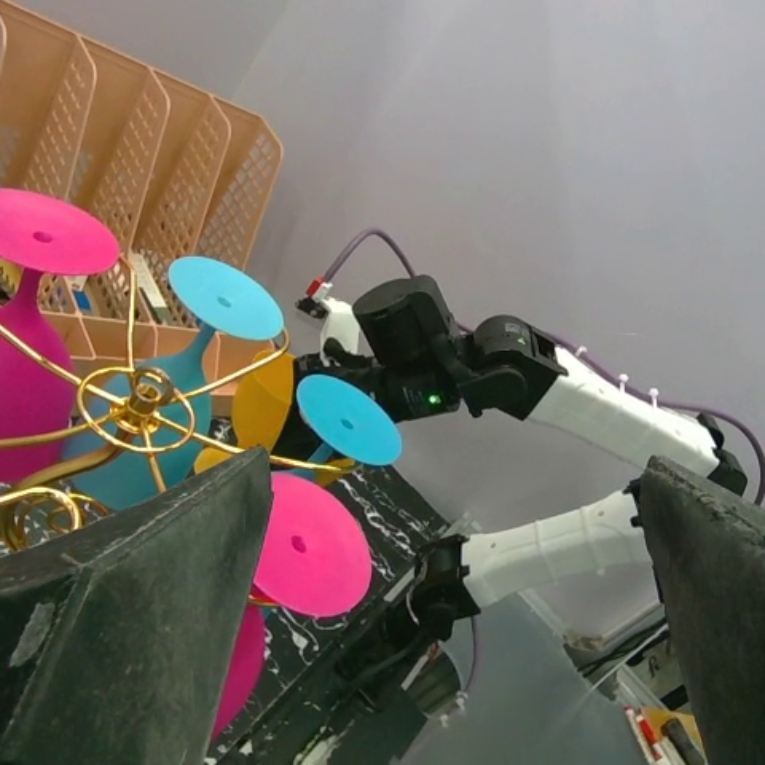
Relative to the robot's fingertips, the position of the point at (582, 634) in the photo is lower.
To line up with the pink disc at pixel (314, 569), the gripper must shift left.
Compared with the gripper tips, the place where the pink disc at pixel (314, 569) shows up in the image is lower.
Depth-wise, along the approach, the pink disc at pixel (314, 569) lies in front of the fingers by 36 mm.
